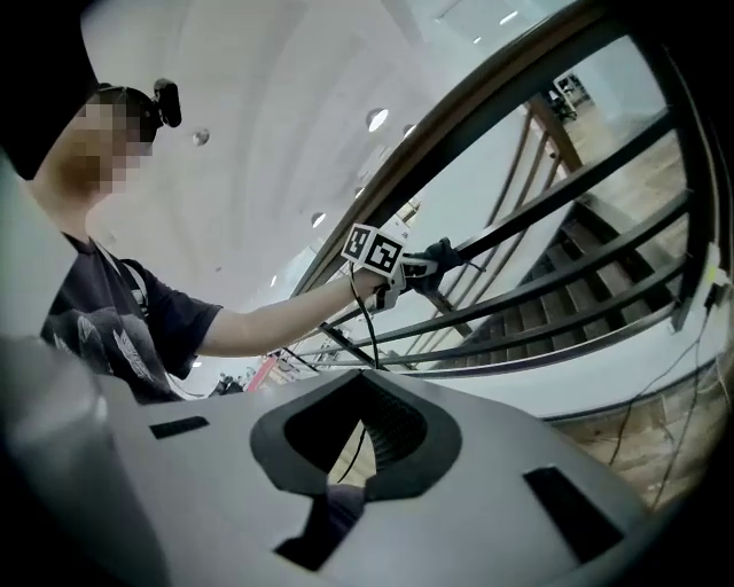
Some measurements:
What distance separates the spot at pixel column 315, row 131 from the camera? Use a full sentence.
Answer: The camera sees the spot at pixel column 315, row 131 at a depth of 307 centimeters.
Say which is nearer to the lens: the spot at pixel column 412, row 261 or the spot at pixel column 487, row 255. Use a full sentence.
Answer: Between the spot at pixel column 412, row 261 and the spot at pixel column 487, row 255, the lens is nearest to the spot at pixel column 412, row 261.
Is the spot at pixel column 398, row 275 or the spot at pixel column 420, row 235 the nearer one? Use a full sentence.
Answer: Between the spot at pixel column 398, row 275 and the spot at pixel column 420, row 235, the lens is nearest to the spot at pixel column 398, row 275.
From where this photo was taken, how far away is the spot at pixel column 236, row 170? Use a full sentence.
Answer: The distance from the camera to the spot at pixel column 236, row 170 is 243 centimeters.
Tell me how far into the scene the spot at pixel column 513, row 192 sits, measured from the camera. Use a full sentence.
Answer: The distance between the lens and the spot at pixel column 513, row 192 is 112 centimeters.
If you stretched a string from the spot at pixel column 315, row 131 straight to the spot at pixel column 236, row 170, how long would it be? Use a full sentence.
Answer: The distance from the spot at pixel column 315, row 131 to the spot at pixel column 236, row 170 is 199 centimeters.
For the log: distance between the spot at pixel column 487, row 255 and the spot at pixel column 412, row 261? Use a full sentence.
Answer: The spot at pixel column 412, row 261 lies at a distance from the spot at pixel column 487, row 255 of about 181 centimeters.
